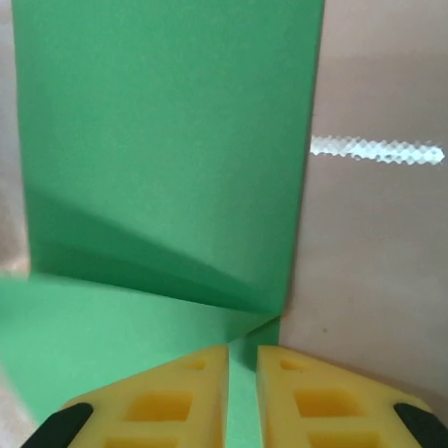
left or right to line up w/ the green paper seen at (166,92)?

left

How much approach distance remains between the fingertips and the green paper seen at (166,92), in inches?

1.1

